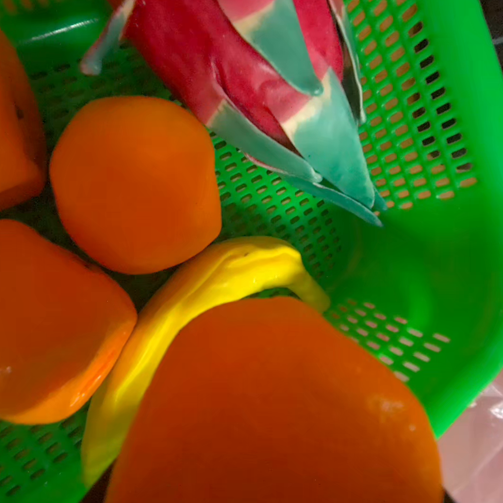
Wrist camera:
Looking at this photo's reflection in a mirror, which side of the picture is the orange round seen at 133,177 on, left or right? Answer: right
If the image were flipped vertically, which would be further left, the orange round seen at 133,177 or the dragon fruit seen at 249,51? Answer: the orange round
In top-left-origin pixel coordinates, is the y of the dragon fruit seen at 249,51 minus the y of the orange round seen at 133,177 positive or negative? Answer: negative
